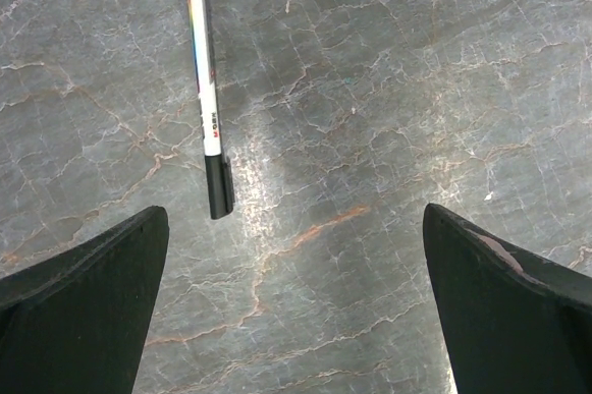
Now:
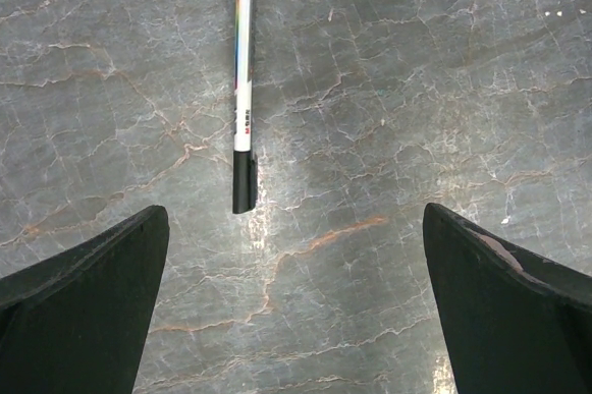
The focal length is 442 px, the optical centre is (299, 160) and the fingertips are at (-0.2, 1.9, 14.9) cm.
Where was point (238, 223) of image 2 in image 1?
[218, 228]
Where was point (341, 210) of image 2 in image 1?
[321, 203]
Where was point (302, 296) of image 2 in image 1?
[292, 294]
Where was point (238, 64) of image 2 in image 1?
[199, 67]
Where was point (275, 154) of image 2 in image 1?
[247, 154]
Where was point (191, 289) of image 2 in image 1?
[179, 299]
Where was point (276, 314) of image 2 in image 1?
[268, 314]
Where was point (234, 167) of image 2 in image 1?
[207, 172]
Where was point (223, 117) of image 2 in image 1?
[190, 123]
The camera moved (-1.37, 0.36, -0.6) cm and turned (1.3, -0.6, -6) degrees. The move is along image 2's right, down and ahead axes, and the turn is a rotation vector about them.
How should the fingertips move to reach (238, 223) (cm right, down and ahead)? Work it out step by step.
Same point in image 1: (218, 228)
Lens distortion: small
With the camera's turn undone = (218, 228) rotated by (-1.3, 0.6, 6) degrees = (215, 230)
Disparity in x = 215 - 238 = -23 px
Pixels from centre = 215 - 299 = -84 px
Depth = (focal length × move right - pixels from centre × move ahead) / disparity = (442 × (-1.37) - (-84) × (-0.6)) / (-23) = (-605.54 - 50.4) / (-23) = -655.94 / (-23) = 28.5 cm
Right of the camera = (x - centre x) × depth / focal length = (238 - 299) × 28.5 / 442 = -3.9 cm
Down from the camera = (y - centre y) × depth / focal length = (223 - 160) × 28.5 / 442 = 4.1 cm
Offset = (right, down, depth) - fingertips = (-3.9, 4.1, 28.5) - (-0.2, 1.9, 14.9) = (-3.7, 2.2, 13.6) cm
If I closed now, would that point be between the fingertips? no
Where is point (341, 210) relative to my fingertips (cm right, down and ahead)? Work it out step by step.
Same point in image 1: (321, 203)
Lens distortion: small
With the camera's turn undone = (321, 203) rotated by (-1.3, 0.6, 6) degrees = (321, 215)
Disparity in x = 321 - 341 = -20 px
Pixels from centre = 321 - 299 = 22 px
Depth = (focal length × move right - pixels from centre × move ahead) / disparity = (442 × (-1.37) - 22 × (-0.6)) / (-20) = (-605.54 - (-13.2)) / (-20) = -592.34 / (-20) = 29.6 cm
Right of the camera = (x - centre x) × depth / focal length = (341 - 299) × 29.6 / 442 = 2.8 cm
Down from the camera = (y - centre y) × depth / focal length = (210 - 160) × 29.6 / 442 = 3.3 cm
Offset = (right, down, depth) - fingertips = (2.8, 3.3, 29.6) - (-0.2, 1.9, 14.9) = (3.0, 1.4, 14.7) cm
If I closed now, would that point be between the fingertips? no
